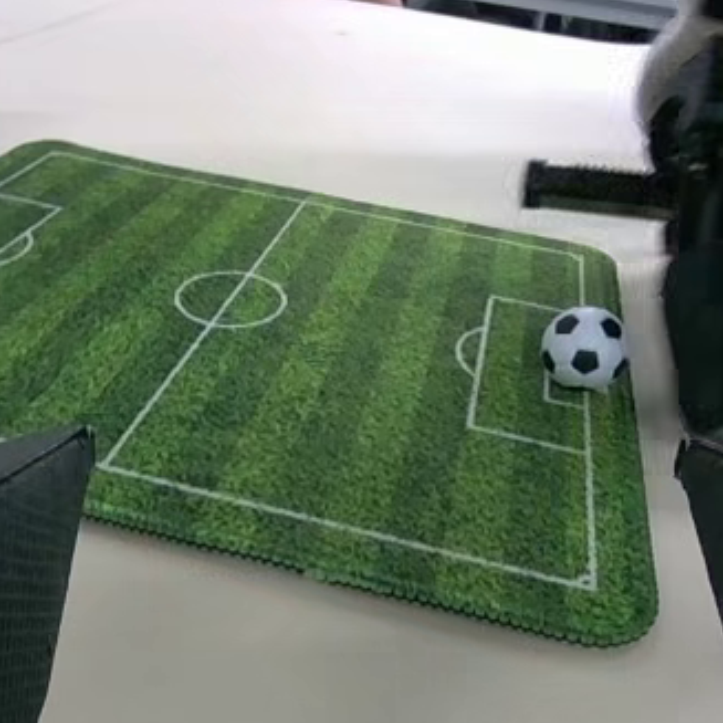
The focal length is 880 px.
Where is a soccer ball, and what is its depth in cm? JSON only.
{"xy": [582, 348], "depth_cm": 23.5}
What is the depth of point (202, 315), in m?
0.253
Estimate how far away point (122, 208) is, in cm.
31.4
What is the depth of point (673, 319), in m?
0.215
